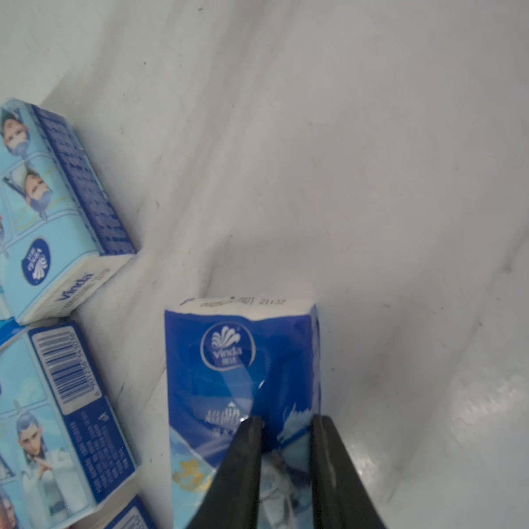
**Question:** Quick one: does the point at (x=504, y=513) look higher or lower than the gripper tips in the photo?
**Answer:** Lower.

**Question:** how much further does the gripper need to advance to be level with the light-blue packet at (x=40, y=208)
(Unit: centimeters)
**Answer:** 4.9

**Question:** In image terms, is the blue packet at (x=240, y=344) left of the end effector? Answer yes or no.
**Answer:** Yes.

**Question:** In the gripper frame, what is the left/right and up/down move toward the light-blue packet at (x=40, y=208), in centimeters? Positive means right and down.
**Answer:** (-9.6, -5.5)

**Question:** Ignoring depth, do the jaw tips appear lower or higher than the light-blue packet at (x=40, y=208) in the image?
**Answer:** Lower.

